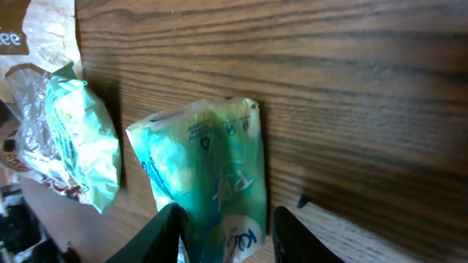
Along the hand's own axes, what displacement gets it to the mint-green snack packet at (197,143)? Round it.
Left by 0.01 m, up by 0.03 m, back by 0.00 m

